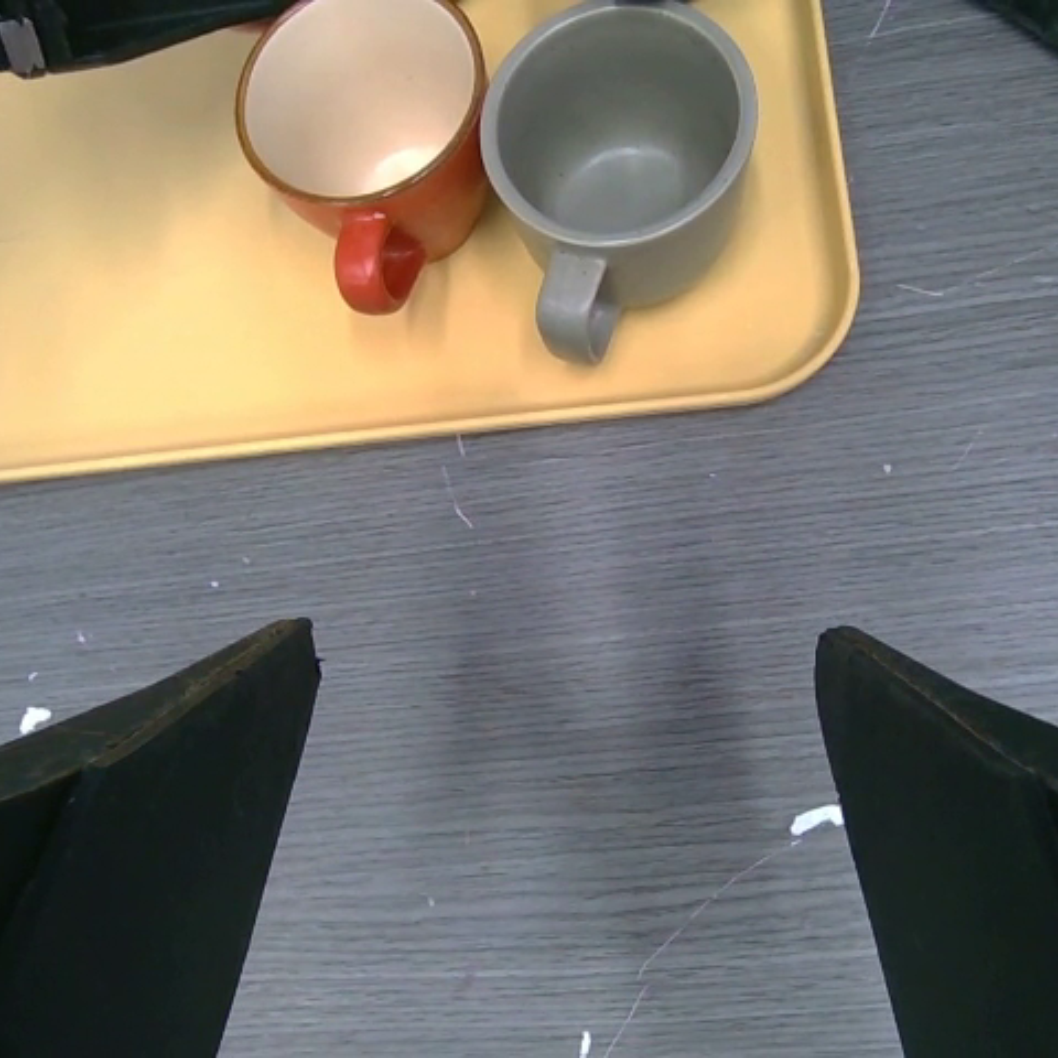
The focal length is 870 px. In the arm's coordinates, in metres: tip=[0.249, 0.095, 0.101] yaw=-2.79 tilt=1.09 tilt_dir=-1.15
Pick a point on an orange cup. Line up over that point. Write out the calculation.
Orange cup: at (358, 109)
Going straight down, the gripper lands at: (613, 673)
Error right in the picture ≈ -0.067 m
Error up in the picture ≈ 0.155 m
Picture right, in the arm's axes = (cos(yaw), sin(yaw)) = (cos(-2.79), sin(-2.79)) = (-0.939, -0.344)
Picture up, in the arm's axes = (-sin(yaw), cos(yaw)) = (0.344, -0.939)
Move = error right × picture right + error up × picture up = -0.067 × (-0.939, -0.344) + 0.155 × (0.344, -0.939) = (0.116, -0.122) m
New position = tip + move = (0.249, 0.095) + (0.116, -0.122) = (0.365, -0.027) m
Distance to move = √(0.116² + (-0.122)²) = 0.168 m
Lined up to begin with (within 0.02 m)? 0.168 ≥ 0.02, so no
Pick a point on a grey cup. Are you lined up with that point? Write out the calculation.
Grey cup: at (618, 131)
Going straight down, the gripper lands at: (613, 673)
Error right in the picture ≈ 0.006 m
Error up in the picture ≈ 0.150 m
Picture right, in the arm's axes = (cos(yaw), sin(yaw)) = (cos(-2.79), sin(-2.79)) = (-0.939, -0.344)
Picture up, in the arm's axes = (-sin(yaw), cos(yaw)) = (0.344, -0.939)
Move = error right × picture right + error up × picture up = 0.006 × (-0.939, -0.344) + 0.150 × (0.344, -0.939) = (0.046, -0.143) m
New position = tip + move = (0.249, 0.095) + (0.046, -0.143) = (0.295, -0.048) m
Distance to move = √(0.046² + (-0.143)²) = 0.150 m
Lined up (within 0.02 m)? 0.150 ≥ 0.02, so no
